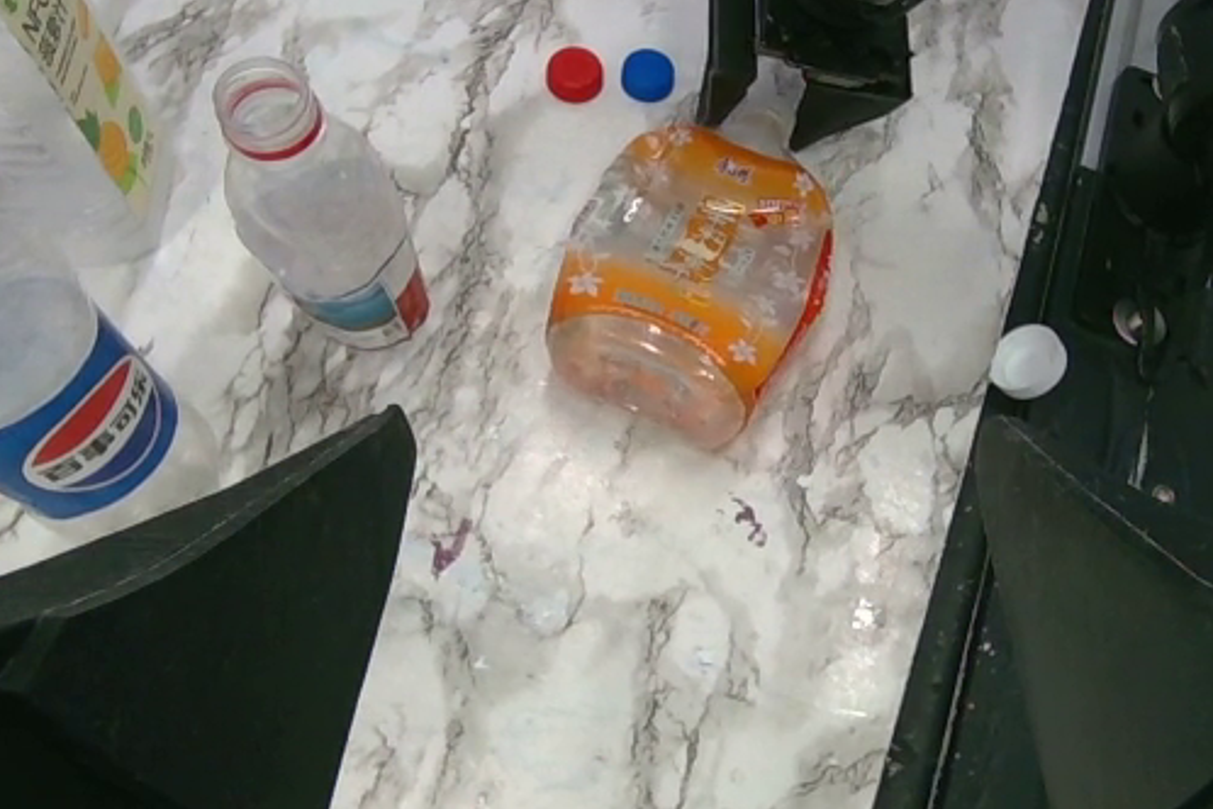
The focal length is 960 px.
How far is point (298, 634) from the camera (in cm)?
11.0
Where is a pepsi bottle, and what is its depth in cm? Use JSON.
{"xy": [64, 422], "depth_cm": 29.2}
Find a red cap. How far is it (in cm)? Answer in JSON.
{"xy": [573, 74], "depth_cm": 53.5}
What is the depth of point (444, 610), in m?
0.41
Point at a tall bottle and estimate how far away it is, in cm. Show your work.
Location: (315, 198)
Edges: (258, 256), (375, 153)
Span in pixels = sqrt((375 - 258)^2 + (256 - 153)^2) = 156 px
True span: about 5.9 cm
Depth = focal length * true span / span in pixels = 960 * 5.9 / 156 = 36.3 cm
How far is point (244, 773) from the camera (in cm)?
9.9
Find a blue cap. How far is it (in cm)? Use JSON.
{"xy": [649, 69], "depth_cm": 54.3}
